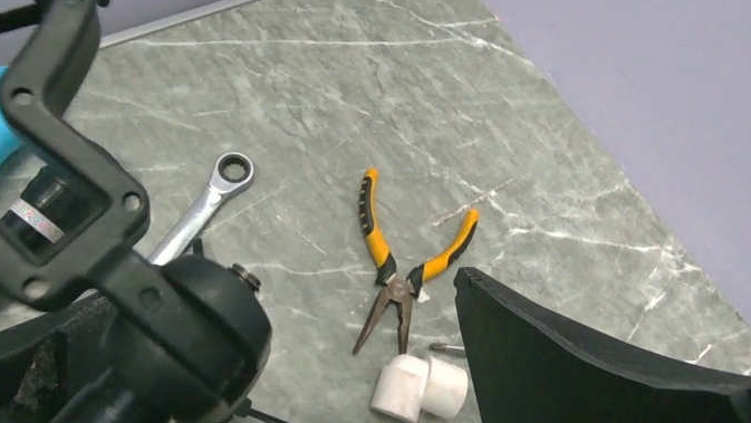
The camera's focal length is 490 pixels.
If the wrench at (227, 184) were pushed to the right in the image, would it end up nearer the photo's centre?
yes
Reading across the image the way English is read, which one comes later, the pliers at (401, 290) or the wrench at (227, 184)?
the pliers
